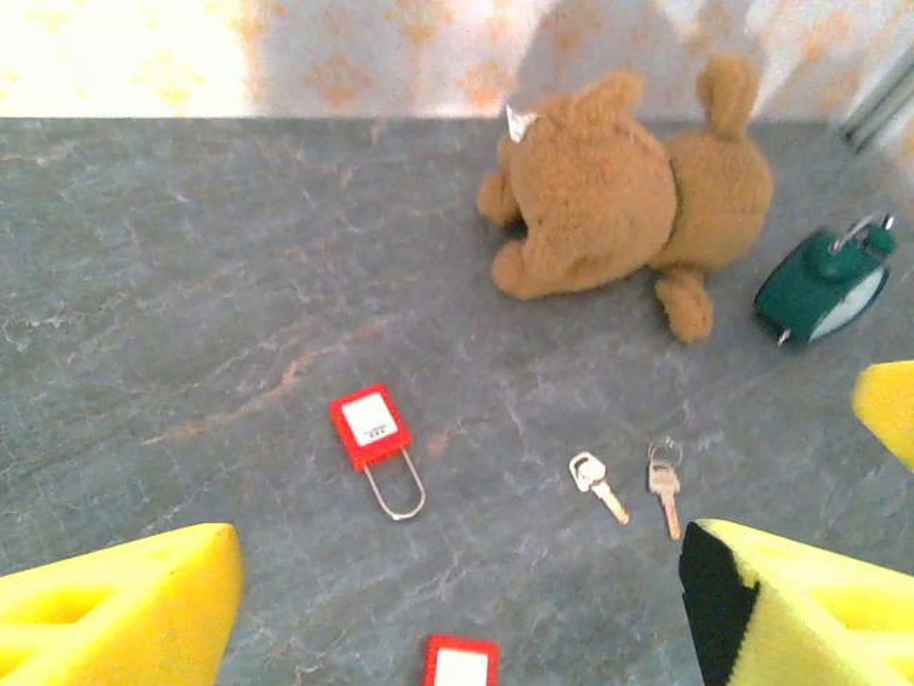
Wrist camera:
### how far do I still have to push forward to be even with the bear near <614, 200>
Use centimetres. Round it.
Approximately 31cm.

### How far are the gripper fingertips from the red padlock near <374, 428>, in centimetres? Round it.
27cm, roughly.

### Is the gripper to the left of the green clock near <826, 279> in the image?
yep

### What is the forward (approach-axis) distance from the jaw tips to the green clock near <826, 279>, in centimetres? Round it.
It's 34cm.

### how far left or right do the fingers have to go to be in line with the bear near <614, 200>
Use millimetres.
Best guess: 104mm to the right.

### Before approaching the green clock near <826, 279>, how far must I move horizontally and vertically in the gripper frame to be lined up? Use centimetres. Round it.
Move 28cm to the right and 7cm down.

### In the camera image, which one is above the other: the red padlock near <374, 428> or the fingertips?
The red padlock near <374, 428> appears above the fingertips in the camera image.

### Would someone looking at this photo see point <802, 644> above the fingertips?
Nope.

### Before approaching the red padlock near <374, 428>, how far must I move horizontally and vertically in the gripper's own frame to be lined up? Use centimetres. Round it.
You'd move 5cm to the left and 13cm down.

